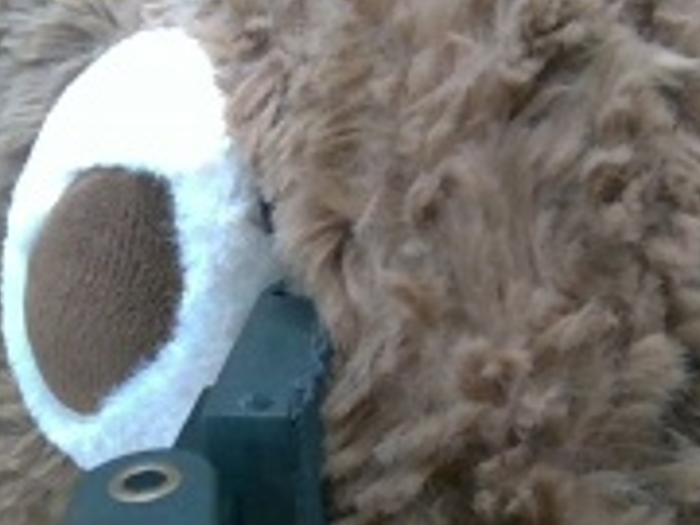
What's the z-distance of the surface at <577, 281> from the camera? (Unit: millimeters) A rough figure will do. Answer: roughly 77 millimetres
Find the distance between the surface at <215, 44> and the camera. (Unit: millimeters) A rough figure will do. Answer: roughly 93 millimetres
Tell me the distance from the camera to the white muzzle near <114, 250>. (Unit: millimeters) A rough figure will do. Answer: roughly 99 millimetres
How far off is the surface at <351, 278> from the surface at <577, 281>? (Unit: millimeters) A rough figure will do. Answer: roughly 21 millimetres
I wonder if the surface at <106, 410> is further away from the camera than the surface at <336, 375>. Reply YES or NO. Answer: YES
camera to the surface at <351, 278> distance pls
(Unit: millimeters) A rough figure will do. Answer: roughly 81 millimetres
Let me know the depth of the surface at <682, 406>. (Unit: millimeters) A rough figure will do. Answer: roughly 76 millimetres
